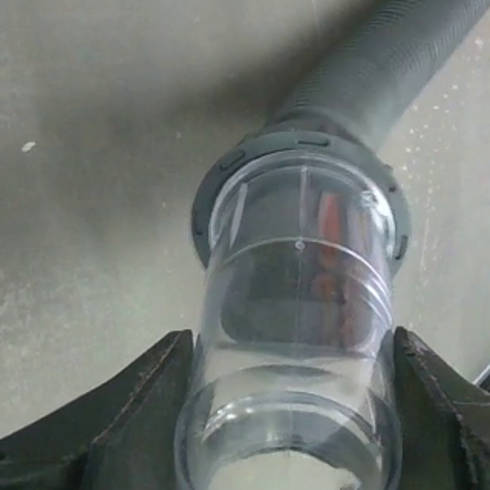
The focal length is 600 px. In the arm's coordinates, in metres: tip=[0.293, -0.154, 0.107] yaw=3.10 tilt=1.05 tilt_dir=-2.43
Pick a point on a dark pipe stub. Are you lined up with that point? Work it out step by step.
Dark pipe stub: at (284, 140)
Where the gripper would land, going straight down: (70, 284)
Offset right in the picture ≈ 0.029 m
Offset up in the picture ≈ 0.050 m
Picture right, in the arm's axes = (cos(yaw), sin(yaw)) = (cos(3.10), sin(3.10)) = (-0.999, 0.042)
Picture up, in the arm's axes = (-sin(yaw), cos(yaw)) = (-0.042, -0.999)
Move = offset right · picture right + offset up · picture up = 0.029 · (-0.999, 0.042) + 0.050 · (-0.042, -0.999) = (-0.031, -0.049) m
Target = tip + move = (0.293, -0.154) + (-0.031, -0.049) = (0.262, -0.203) m
Length of the move = √((-0.031)² + (-0.049)²) = 0.058 m
Lined up (within 0.02 m)? 0.058 ≥ 0.02, so no
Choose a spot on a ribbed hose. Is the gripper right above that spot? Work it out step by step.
Ribbed hose: at (356, 97)
Where the gripper would land, going straight down: (70, 284)
Offset right in the picture ≈ 0.101 m
Offset up in the picture ≈ 0.065 m
Picture right, in the arm's axes = (cos(yaw), sin(yaw)) = (cos(3.10), sin(3.10)) = (-0.999, 0.042)
Picture up, in the arm's axes = (-sin(yaw), cos(yaw)) = (-0.042, -0.999)
Move = offset right · picture right + offset up · picture up = 0.101 · (-0.999, 0.042) + 0.065 · (-0.042, -0.999) = (-0.104, -0.061) m
Target = tip + move = (0.293, -0.154) + (-0.104, -0.061) = (0.189, -0.215) m
Length of the move = √((-0.104)² + (-0.061)²) = 0.121 m
Lined up (within 0.02 m)? 0.121 ≥ 0.02, so no
